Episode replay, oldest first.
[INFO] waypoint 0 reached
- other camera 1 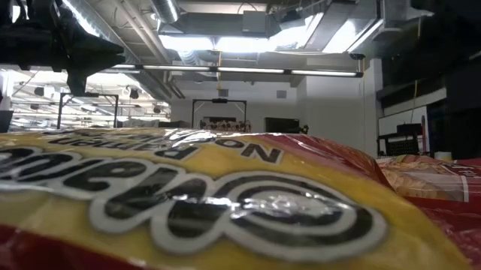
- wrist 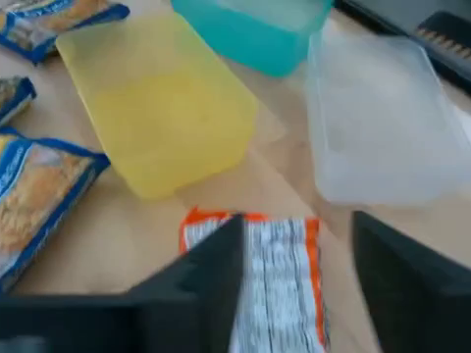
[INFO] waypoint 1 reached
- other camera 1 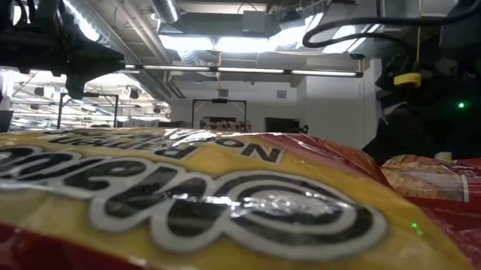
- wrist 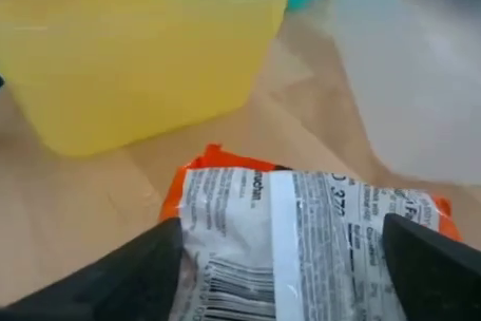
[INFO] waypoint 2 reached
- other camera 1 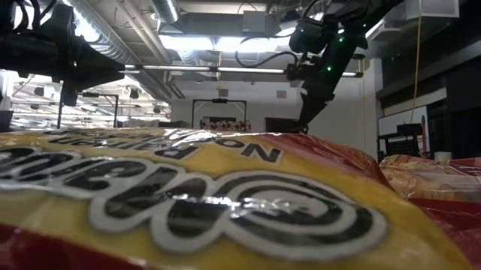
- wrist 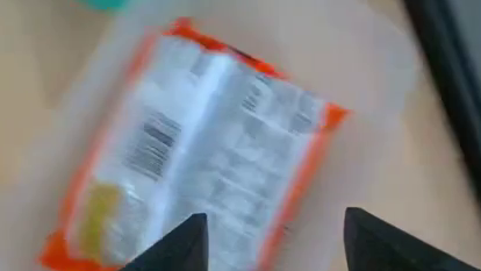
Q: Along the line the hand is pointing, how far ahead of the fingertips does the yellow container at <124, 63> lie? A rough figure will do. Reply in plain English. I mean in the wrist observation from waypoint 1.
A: Depth-wise, along the approach, the yellow container at <124, 63> lies in front of the fingers by 5 cm.
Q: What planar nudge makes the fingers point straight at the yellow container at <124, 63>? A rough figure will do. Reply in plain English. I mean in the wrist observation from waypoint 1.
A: For a straight-on approach to the yellow container at <124, 63>, shift the end effector 6 cm left and 5 cm up.
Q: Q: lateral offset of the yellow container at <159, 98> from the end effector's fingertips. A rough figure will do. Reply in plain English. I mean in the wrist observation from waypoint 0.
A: To line the gripper up with the yellow container at <159, 98>, it needs to move 13 cm left.
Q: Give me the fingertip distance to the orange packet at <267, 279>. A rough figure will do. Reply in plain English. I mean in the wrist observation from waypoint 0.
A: The orange packet at <267, 279> lies roughly 14 cm from the fingertips.
